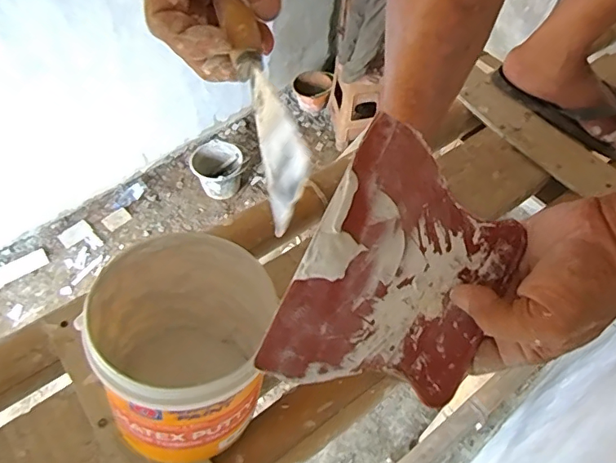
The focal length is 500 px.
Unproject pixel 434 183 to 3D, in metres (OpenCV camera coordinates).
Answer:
(0.079, -0.030, 0.313)

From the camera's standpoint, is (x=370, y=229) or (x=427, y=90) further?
(x=427, y=90)

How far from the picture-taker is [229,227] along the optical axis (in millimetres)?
657

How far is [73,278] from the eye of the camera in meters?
2.693

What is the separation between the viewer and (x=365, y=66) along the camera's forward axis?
2.761 metres

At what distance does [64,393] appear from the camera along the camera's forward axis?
52.2cm

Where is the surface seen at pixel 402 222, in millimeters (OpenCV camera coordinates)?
(59, -6, 312)

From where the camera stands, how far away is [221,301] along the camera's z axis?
0.512 m

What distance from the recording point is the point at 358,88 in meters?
2.847

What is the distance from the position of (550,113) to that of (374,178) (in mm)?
606

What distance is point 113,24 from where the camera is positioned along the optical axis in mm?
2212

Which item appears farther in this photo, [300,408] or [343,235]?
[300,408]

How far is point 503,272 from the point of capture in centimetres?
33.0

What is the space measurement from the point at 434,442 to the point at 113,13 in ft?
6.977

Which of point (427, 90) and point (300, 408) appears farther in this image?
point (300, 408)

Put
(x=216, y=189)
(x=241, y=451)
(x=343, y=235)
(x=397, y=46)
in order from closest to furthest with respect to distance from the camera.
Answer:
1. (x=343, y=235)
2. (x=397, y=46)
3. (x=241, y=451)
4. (x=216, y=189)

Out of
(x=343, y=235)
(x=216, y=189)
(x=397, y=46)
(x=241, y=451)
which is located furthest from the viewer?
(x=216, y=189)

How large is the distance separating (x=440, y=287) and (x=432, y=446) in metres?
0.884

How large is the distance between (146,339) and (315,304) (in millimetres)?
294

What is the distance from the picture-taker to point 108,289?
43.0 centimetres

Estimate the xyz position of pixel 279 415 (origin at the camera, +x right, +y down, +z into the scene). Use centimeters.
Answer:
(-2.9, 18.8, 51.4)

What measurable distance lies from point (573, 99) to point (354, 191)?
0.592m

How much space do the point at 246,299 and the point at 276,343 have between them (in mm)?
191
